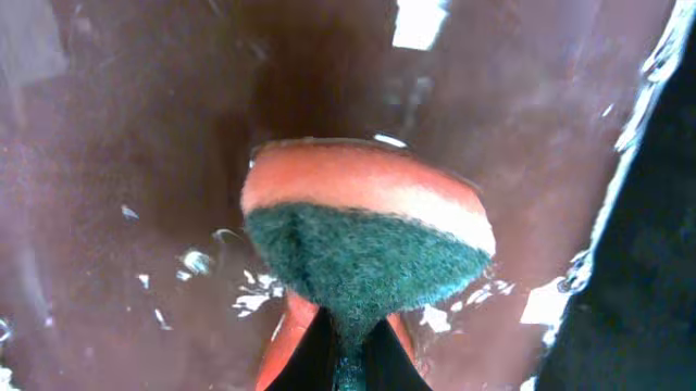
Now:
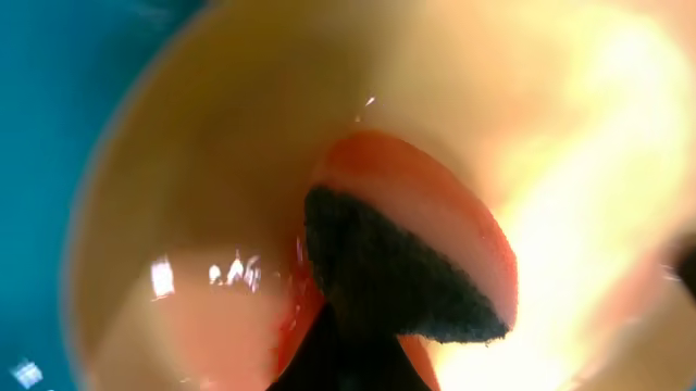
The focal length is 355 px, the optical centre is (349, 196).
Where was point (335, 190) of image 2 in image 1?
moved
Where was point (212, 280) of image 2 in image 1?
out of view
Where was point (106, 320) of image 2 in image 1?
out of view
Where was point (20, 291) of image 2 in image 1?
out of view
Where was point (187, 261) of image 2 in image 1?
out of view
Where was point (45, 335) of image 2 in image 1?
out of view
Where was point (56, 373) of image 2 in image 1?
out of view
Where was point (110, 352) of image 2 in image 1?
out of view
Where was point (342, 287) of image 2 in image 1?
moved
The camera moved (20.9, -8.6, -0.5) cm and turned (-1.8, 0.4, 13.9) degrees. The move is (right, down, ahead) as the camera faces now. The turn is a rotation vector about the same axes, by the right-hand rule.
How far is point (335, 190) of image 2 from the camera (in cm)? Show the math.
In image 1: it moved, so can't triangulate
Depth by eye ≈ 8.1 cm
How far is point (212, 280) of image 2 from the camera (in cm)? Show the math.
In image 1: out of view, so can't triangulate
Depth by eye ≈ 9.2 cm
